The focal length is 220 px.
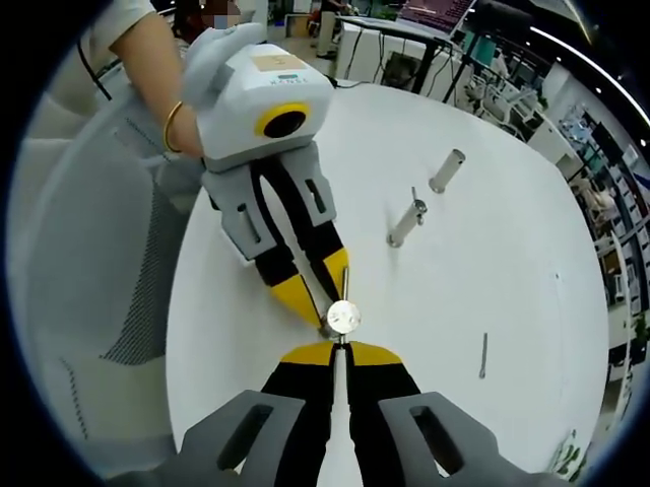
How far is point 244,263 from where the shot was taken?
0.194 metres

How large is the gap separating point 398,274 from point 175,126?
0.241 meters

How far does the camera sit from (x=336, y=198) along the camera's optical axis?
23.2cm

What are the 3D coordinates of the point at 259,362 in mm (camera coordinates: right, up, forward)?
(-63, -95, 153)

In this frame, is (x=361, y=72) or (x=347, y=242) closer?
(x=347, y=242)

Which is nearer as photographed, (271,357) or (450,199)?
(271,357)

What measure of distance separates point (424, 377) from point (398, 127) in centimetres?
36.5

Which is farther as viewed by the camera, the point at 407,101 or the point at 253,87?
the point at 407,101

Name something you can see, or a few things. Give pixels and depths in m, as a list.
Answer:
- loose cotter pin [484, 355]: 0.173 m

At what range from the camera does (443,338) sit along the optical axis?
0.179m

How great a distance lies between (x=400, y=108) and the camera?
35.6 cm

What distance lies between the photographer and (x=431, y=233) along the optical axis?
0.749 ft

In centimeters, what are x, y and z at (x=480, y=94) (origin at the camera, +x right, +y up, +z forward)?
(135.3, 142.5, 125.8)

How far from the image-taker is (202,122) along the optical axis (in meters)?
0.078

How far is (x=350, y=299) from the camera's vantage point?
187mm

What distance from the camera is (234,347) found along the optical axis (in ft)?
0.508

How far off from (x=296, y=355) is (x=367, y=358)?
1.27 inches

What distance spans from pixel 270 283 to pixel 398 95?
490 millimetres
